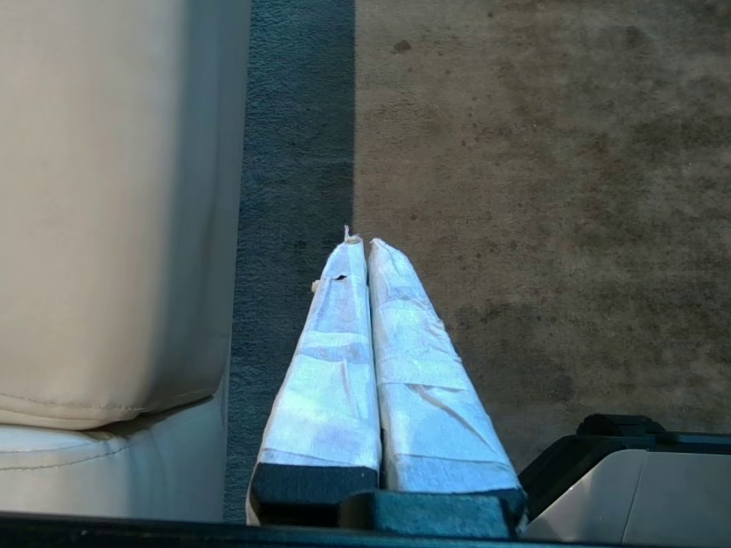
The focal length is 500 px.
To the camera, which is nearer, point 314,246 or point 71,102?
point 71,102

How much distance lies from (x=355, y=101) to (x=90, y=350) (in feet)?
1.908

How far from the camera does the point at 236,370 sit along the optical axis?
25.11 inches

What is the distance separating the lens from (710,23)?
2.543 feet

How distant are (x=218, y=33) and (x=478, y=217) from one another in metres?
0.469

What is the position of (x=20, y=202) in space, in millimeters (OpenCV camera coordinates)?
(-169, -35, 227)

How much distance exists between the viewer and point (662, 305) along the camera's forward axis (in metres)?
0.700

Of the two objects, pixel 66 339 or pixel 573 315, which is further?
pixel 573 315

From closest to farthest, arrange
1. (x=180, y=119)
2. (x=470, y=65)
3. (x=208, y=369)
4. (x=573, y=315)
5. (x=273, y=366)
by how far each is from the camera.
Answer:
(x=180, y=119) → (x=208, y=369) → (x=273, y=366) → (x=573, y=315) → (x=470, y=65)

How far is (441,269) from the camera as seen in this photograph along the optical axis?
68.7cm

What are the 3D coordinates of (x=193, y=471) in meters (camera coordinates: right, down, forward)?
(-0.122, 0.140, 0.335)

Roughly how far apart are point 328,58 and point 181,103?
1.701ft

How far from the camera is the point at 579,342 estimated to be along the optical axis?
68.4cm

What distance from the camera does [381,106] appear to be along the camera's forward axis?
2.366ft

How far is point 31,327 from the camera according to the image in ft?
0.731

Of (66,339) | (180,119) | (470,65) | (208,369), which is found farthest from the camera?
(470,65)

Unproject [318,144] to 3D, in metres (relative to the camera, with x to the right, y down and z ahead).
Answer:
(-0.068, -0.185, 0.705)

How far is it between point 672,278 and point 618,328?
10.3 centimetres

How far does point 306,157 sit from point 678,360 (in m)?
0.570

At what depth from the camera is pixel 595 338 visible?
2.252 feet

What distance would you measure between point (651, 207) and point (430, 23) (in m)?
0.409

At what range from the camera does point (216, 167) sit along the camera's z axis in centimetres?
30.2

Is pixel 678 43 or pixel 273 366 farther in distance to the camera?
pixel 678 43
